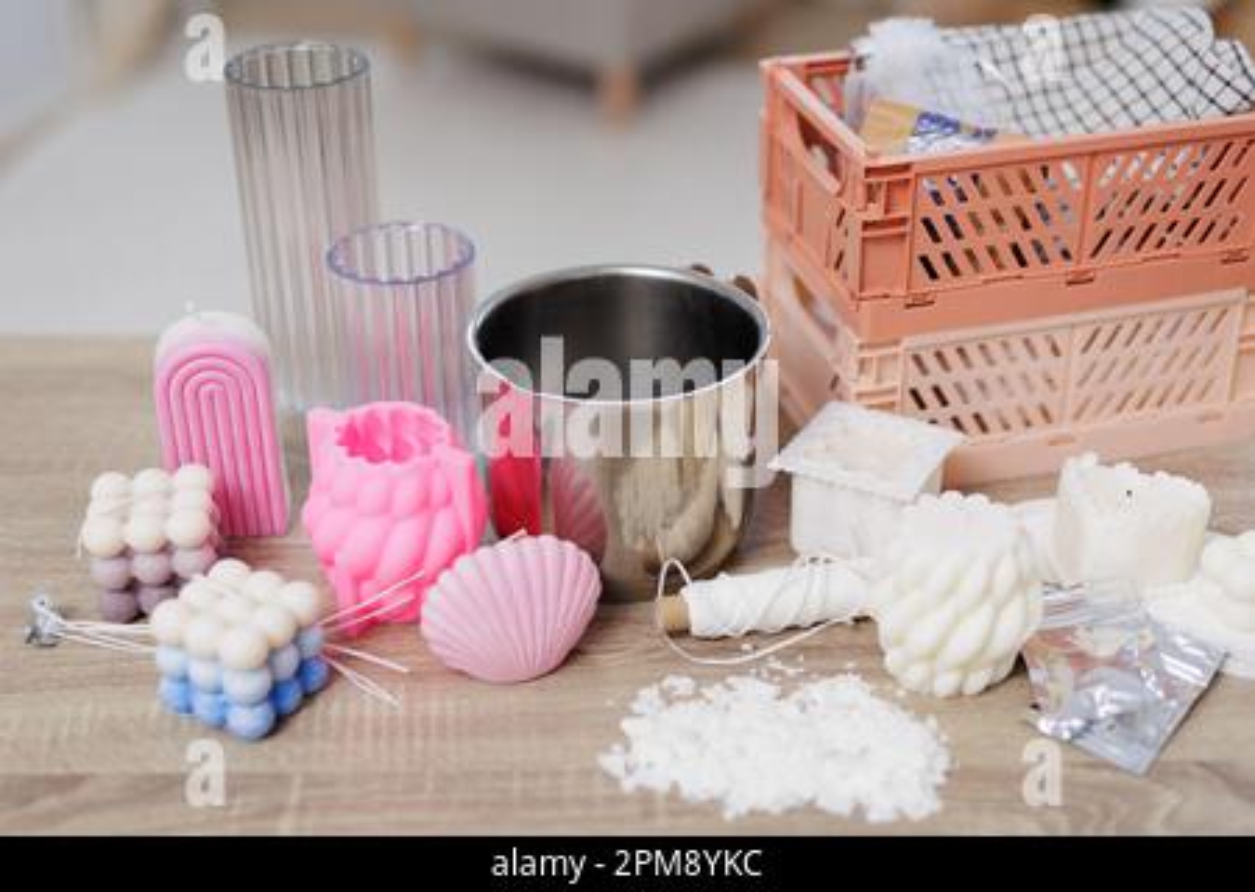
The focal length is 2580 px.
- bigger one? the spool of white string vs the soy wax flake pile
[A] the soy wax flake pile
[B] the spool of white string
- [A]
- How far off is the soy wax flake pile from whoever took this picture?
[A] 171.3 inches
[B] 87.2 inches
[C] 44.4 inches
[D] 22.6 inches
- [C]
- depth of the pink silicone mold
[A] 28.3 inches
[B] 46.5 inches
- [B]
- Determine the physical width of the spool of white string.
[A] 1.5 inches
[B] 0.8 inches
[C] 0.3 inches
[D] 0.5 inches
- [A]
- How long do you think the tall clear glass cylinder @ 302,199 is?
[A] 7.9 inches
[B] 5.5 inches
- [A]
